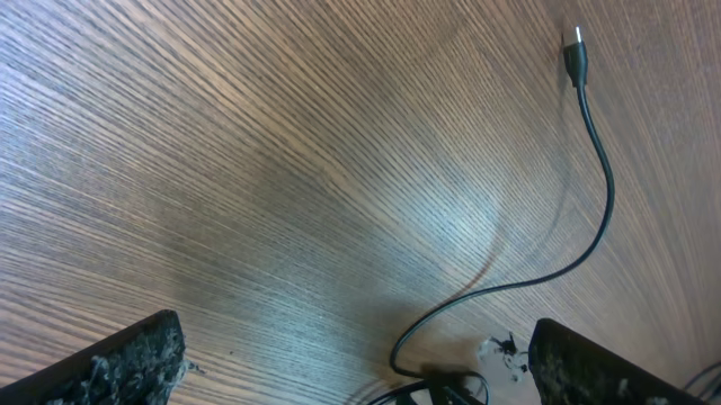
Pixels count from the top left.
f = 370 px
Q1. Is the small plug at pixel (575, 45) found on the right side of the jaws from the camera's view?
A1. yes

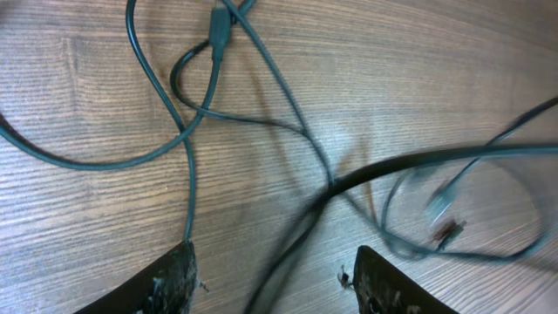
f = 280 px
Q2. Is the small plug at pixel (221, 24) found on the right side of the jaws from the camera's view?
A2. no

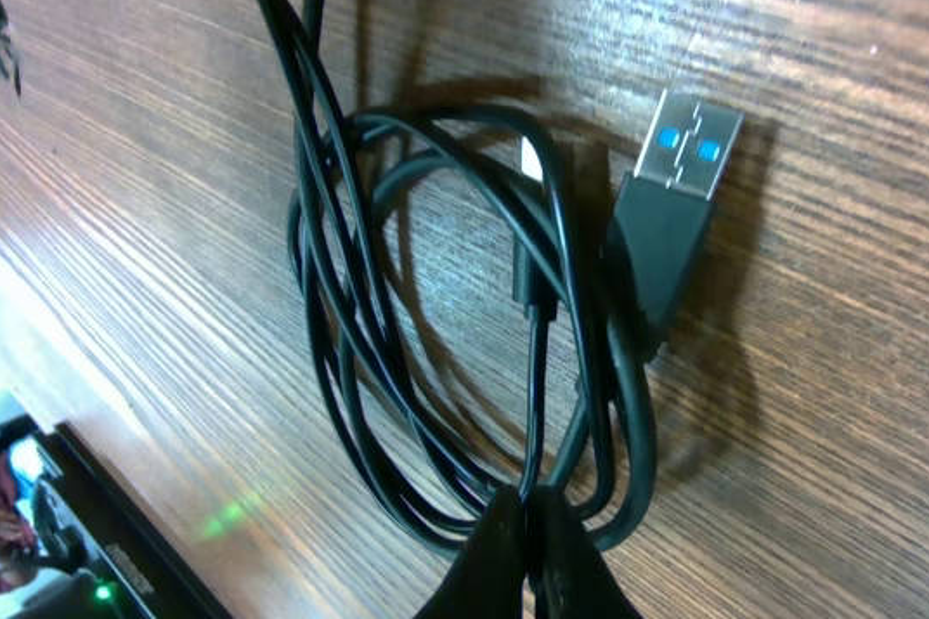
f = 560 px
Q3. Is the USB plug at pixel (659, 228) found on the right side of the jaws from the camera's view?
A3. yes

